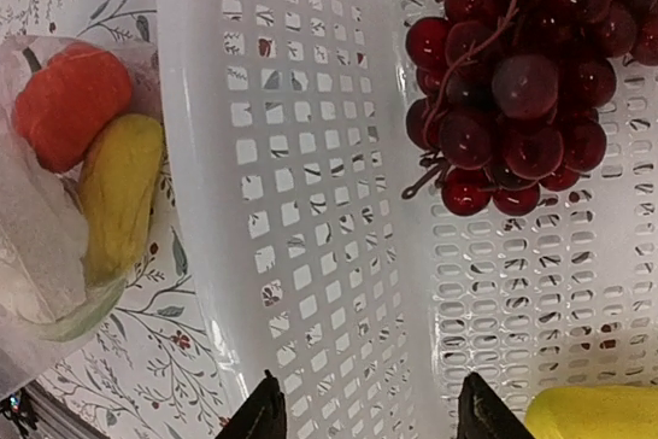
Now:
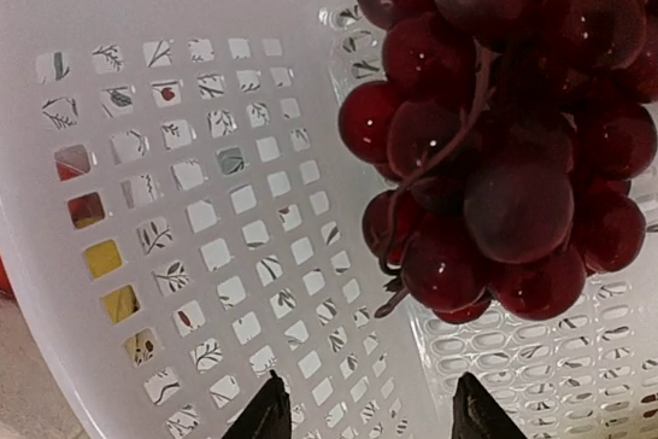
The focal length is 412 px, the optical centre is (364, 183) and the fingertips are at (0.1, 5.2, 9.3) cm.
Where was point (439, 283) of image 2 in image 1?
[466, 144]
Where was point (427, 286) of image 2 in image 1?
[457, 147]
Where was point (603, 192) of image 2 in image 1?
[575, 116]
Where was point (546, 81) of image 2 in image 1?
[545, 34]
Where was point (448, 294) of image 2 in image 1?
[471, 153]
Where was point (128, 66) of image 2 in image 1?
out of view
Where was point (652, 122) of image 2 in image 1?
[613, 72]
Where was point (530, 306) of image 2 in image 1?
[525, 161]
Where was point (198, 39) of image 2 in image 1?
out of view
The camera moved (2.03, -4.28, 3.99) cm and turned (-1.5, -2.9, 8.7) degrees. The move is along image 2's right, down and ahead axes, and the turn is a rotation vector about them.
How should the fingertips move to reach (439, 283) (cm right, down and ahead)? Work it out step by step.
In image 1: (466, 144)
Lens distortion: small
With the camera's turn undone = (466, 144) rotated by (1.5, 2.9, -8.7) degrees = (481, 116)
Disparity in y = 116 - 283 = -167 px
Pixels from centre = 116 - 183 = -67 px
Depth = (focal length · move down - pixels from centre · move ahead) / disparity = (412 · (-4.28) - (-67) · 3.99) / (-167) = (-1763.36 - (-267.33)) / (-167) = -1496.03 / (-167) = 9.0 cm
Right of the camera = (x - centre x) · depth / focal length = (439 - 364) · 9.0 / 412 = 1.6 cm
Down from the camera = (y - centre y) · depth / focal length = (283 - 183) · 9.0 / 412 = 2.2 cm
From the fingertips = (right, down, depth) - fingertips = (1.6, 2.2, 9.0) - (0.1, 5.2, 9.3) = (1.5, -3.0, -0.3) cm
Is that point where the fingertips would close? no
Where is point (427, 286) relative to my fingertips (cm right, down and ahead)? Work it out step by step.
In image 1: (457, 147)
Lens distortion: small
With the camera's turn undone = (457, 147) rotated by (1.5, 2.9, -8.7) degrees = (472, 120)
Disparity in y = 120 - 286 = -166 px
Pixels from centre = 120 - 183 = -63 px
Depth = (focal length · move down - pixels from centre · move ahead) / disparity = (412 · (-4.28) - (-63) · 3.99) / (-166) = (-1763.36 - (-251.37)) / (-166) = -1511.99 / (-166) = 9.1 cm
Right of the camera = (x - centre x) · depth / focal length = (427 - 364) · 9.1 / 412 = 1.4 cm
Down from the camera = (y - centre y) · depth / focal length = (286 - 183) · 9.1 / 412 = 2.3 cm
From the fingertips = (right, down, depth) - fingertips = (1.4, 2.3, 9.1) - (0.1, 5.2, 9.3) = (1.3, -2.9, -0.2) cm
Is that point where the fingertips would close? no
